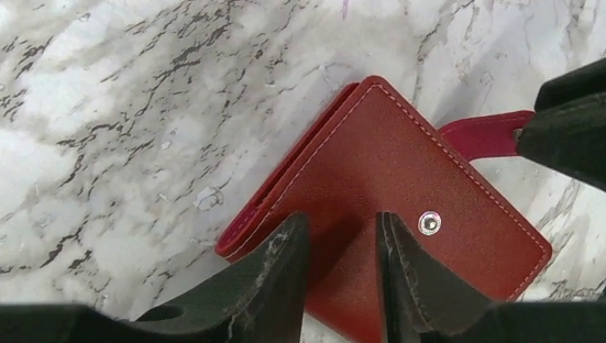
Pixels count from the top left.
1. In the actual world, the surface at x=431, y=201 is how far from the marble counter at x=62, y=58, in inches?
approx 4.7 in
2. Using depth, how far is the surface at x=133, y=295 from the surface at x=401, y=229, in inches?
Estimated: 3.3 in.
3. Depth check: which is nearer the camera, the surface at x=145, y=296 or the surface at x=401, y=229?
The surface at x=401, y=229 is in front.
